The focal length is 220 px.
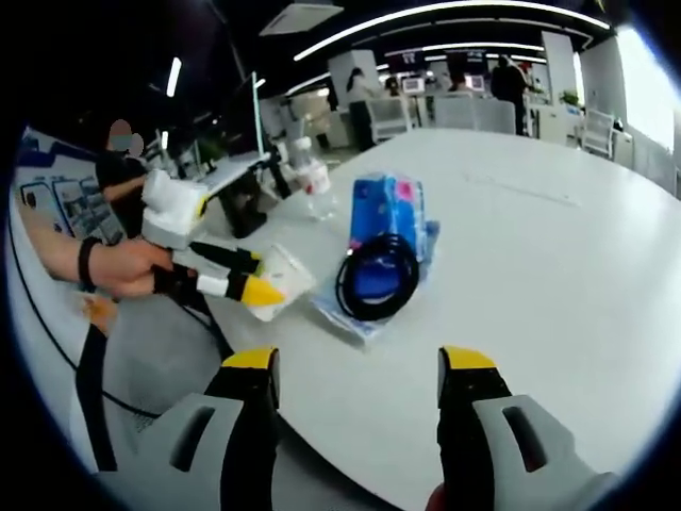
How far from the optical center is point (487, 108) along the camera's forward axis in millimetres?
788

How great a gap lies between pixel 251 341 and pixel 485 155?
2.509 ft

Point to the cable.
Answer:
(375, 278)

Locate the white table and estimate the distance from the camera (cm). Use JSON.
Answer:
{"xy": [533, 265], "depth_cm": 24.3}

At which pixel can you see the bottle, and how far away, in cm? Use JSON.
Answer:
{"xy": [312, 177], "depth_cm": 41.8}

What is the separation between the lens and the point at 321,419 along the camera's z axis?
17.4 centimetres

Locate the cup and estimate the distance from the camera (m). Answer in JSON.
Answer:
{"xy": [283, 279], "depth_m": 0.246}

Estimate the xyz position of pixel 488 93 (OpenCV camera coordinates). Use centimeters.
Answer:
(191.8, -216.2, 215.2)

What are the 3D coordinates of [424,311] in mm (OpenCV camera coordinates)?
(85, 75, 250)

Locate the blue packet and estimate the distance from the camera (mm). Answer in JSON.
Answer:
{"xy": [388, 210], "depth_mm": 310}

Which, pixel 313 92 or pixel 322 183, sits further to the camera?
pixel 313 92

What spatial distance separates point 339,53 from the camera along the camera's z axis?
10.003 feet

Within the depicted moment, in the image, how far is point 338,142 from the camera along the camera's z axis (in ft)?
13.099

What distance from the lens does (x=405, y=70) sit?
2.576 m

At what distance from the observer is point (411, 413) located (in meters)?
0.162

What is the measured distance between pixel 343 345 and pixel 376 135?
9.089 ft

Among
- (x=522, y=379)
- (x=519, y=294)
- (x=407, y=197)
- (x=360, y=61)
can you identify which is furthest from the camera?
(x=360, y=61)

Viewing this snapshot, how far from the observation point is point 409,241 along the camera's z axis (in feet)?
0.982

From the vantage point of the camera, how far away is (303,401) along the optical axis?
19.4 centimetres

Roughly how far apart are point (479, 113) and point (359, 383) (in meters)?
1.186

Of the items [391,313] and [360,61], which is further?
[360,61]

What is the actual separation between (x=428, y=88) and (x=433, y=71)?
313 millimetres
